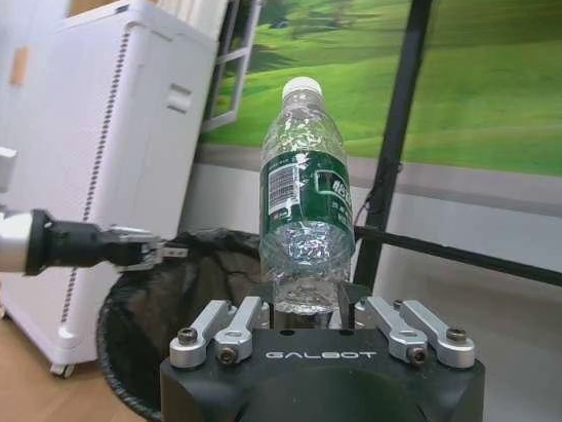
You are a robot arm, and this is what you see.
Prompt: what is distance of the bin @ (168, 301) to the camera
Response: 46.1 cm

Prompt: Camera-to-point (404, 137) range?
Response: 93.3 cm

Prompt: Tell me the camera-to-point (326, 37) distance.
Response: 128.0 cm

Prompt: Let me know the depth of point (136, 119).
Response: 110.1 cm

